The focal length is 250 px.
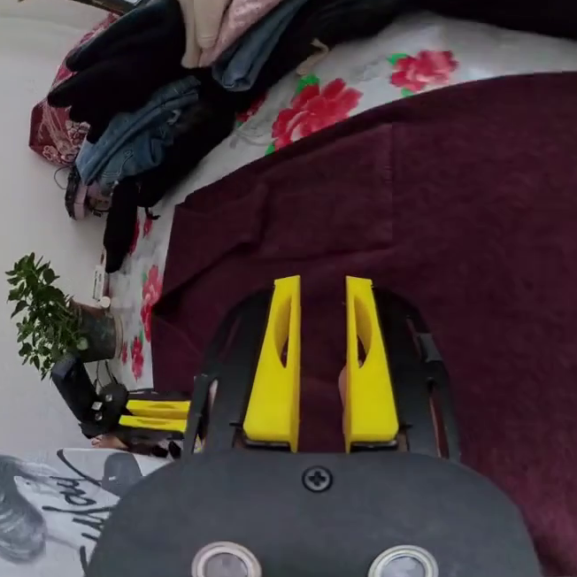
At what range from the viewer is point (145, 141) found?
405 millimetres

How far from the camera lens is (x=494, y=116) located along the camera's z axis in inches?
5.22

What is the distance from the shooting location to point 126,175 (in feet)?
1.505

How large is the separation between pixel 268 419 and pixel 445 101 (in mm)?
275

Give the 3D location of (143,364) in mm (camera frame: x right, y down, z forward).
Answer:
(-386, 200, 582)

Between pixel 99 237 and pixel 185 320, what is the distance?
1.057m

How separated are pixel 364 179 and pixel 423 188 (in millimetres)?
58

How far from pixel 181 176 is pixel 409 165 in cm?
50.3

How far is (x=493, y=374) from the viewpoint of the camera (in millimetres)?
132

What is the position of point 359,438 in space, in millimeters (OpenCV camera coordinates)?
(19, 41, 58)

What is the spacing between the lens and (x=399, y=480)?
4.1 centimetres

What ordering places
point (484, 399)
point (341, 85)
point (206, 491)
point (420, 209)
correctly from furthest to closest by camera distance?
1. point (341, 85)
2. point (420, 209)
3. point (484, 399)
4. point (206, 491)

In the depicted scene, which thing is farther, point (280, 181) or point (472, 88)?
point (280, 181)

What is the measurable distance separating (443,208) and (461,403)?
152mm

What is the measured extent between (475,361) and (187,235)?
0.452m

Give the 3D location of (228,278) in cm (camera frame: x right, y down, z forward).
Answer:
(-8.2, -1.4, 33.7)

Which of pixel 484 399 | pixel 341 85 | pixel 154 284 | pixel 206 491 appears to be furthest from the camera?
pixel 154 284

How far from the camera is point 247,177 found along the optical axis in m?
0.333

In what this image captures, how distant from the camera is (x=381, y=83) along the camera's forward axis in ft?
0.716

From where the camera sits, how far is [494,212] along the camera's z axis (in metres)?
0.140

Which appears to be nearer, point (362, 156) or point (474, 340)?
point (474, 340)

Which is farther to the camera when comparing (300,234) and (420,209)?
(300,234)

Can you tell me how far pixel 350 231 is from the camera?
220 millimetres
